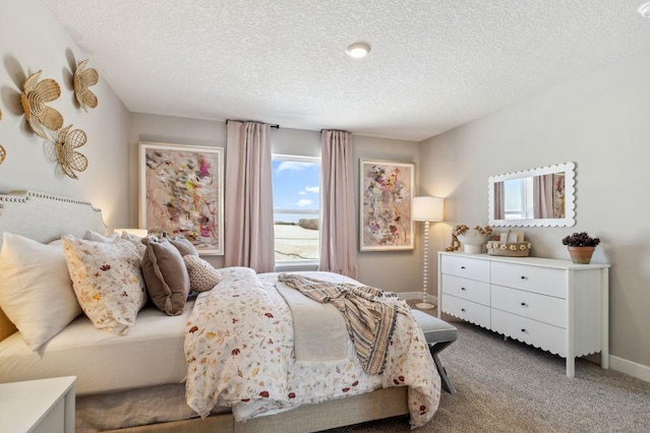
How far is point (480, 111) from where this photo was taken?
3.67m

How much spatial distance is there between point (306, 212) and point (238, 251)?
43.8 inches

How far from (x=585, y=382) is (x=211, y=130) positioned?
443 cm

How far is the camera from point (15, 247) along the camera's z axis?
1380 millimetres

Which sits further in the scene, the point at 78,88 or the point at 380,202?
the point at 380,202

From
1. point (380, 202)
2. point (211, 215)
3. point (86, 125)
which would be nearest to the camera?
point (86, 125)

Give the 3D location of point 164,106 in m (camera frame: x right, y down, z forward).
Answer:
(-1.82, -1.25, 3.60)

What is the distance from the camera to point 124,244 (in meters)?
1.90

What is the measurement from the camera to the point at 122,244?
188cm

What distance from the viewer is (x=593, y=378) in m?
2.39

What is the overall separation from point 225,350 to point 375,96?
2.79 meters

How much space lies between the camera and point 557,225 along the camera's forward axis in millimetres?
2983

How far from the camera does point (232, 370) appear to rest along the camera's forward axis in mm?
1429

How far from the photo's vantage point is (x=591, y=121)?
2.74m

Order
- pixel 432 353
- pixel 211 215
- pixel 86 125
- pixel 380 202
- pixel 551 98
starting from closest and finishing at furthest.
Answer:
1. pixel 432 353
2. pixel 86 125
3. pixel 551 98
4. pixel 211 215
5. pixel 380 202

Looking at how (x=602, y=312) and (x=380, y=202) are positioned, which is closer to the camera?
(x=602, y=312)

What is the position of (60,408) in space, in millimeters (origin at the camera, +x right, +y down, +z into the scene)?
(-908, 658, 1092)

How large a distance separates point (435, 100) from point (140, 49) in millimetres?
2746

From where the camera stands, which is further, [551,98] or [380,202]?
[380,202]

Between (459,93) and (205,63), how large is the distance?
2.39 meters

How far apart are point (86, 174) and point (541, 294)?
3827 mm

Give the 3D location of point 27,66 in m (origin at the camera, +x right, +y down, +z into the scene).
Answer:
(-1.65, -0.83, 1.77)

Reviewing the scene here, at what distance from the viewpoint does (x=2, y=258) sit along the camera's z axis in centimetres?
135
